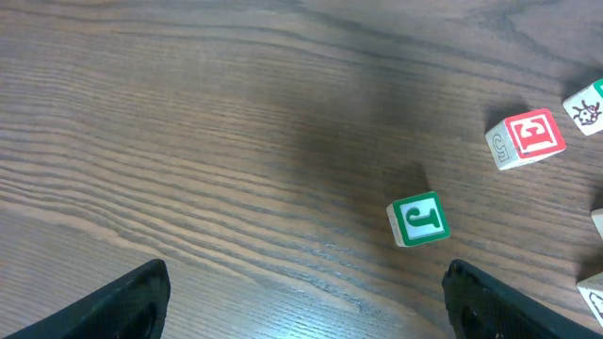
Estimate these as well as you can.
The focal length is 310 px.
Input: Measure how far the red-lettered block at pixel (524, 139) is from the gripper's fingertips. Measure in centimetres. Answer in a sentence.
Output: The red-lettered block at pixel (524, 139) lies roughly 18.6 centimetres from the fingertips.
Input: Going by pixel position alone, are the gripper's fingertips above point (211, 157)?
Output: No.
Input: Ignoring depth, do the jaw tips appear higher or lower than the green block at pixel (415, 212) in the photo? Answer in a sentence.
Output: The jaw tips are lower in the photo.
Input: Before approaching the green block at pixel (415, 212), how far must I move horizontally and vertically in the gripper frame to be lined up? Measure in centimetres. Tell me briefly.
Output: It's 7.3 centimetres right and 3.9 centimetres down.
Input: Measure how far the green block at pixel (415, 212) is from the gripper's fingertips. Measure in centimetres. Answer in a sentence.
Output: The green block at pixel (415, 212) lies roughly 12.5 centimetres from the fingertips.
